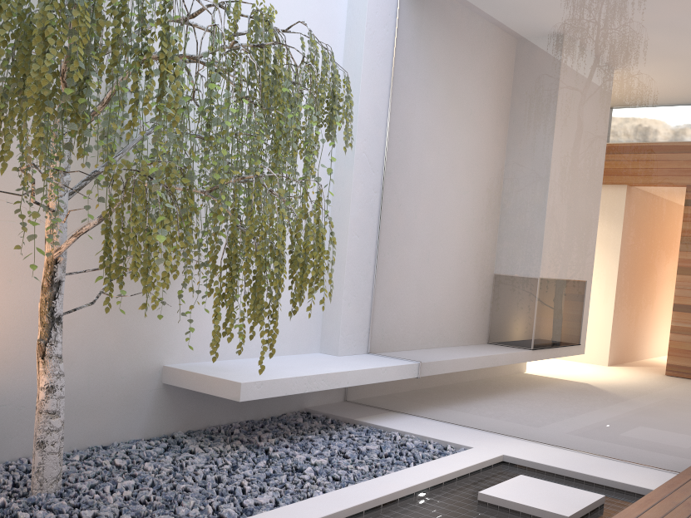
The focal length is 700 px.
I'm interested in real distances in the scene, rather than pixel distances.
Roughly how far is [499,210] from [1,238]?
2.63 m

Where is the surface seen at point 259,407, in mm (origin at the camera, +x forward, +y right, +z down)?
(4907, -537, 990)

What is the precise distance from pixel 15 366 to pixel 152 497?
3.50 feet

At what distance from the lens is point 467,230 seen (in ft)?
15.5

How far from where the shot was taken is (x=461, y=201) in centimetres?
479

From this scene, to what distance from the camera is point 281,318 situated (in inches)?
196

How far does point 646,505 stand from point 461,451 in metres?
1.46

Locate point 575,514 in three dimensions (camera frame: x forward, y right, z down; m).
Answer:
(2.98, 1.03, 1.16)

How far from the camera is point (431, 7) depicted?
508 centimetres

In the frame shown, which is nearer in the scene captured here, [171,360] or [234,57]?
[234,57]

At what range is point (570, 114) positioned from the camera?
4.23m

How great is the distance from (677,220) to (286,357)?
106 inches

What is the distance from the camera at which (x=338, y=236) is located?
517cm

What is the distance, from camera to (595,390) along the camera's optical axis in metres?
3.97

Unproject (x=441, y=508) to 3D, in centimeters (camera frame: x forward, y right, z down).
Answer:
(320, 44, 116)

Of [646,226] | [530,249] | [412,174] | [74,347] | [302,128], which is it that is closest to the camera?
[302,128]

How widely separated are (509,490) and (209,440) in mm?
1900

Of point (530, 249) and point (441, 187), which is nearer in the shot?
point (530, 249)

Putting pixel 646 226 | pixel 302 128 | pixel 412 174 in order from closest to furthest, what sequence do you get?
1. pixel 302 128
2. pixel 646 226
3. pixel 412 174

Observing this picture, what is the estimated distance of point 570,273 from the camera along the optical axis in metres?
4.15

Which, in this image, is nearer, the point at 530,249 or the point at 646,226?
the point at 646,226

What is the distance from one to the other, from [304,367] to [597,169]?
2.16 meters

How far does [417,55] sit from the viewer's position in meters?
5.14
